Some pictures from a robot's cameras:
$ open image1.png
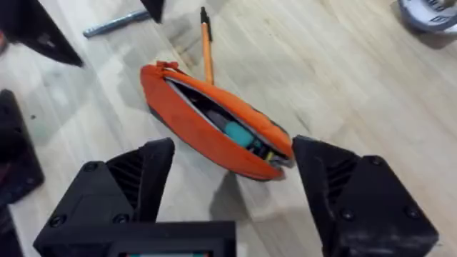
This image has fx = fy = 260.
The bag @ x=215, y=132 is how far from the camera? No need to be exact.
It's about 29 centimetres away.
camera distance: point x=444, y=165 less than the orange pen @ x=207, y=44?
yes
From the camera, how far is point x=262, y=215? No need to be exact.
It's roughly 34 centimetres from the lens.
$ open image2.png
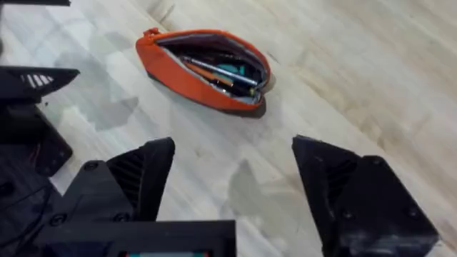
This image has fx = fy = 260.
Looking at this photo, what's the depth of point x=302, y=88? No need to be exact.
Depth: 44 centimetres.
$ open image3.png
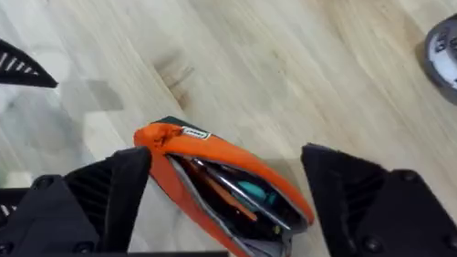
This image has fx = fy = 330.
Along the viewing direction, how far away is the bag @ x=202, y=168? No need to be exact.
40 centimetres, roughly.
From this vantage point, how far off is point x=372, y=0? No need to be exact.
I'd estimate 45 centimetres.
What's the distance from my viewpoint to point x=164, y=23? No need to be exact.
Its depth is about 46 centimetres.
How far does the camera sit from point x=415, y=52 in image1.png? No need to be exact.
I'd estimate 36 centimetres.
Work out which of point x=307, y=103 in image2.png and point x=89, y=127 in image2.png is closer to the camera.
It looks like point x=307, y=103 in image2.png is nearer.
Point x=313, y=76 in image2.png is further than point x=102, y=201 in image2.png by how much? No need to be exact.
Around 32 centimetres deeper.
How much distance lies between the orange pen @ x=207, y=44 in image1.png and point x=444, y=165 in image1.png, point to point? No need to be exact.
Around 36 centimetres, point to point.
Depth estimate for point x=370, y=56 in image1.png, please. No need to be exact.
37 centimetres or so.
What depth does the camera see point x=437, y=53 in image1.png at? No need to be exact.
It's 35 centimetres away.
